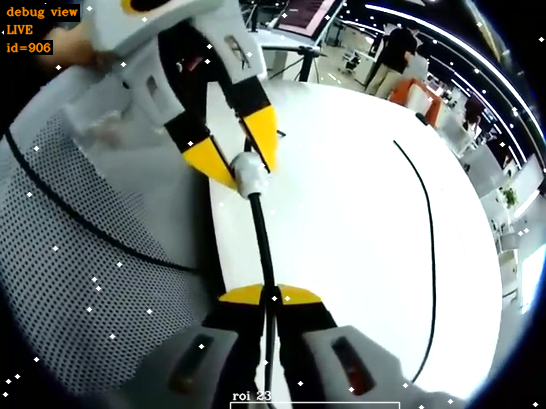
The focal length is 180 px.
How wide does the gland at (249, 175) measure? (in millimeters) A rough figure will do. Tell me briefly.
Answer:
20 millimeters wide.
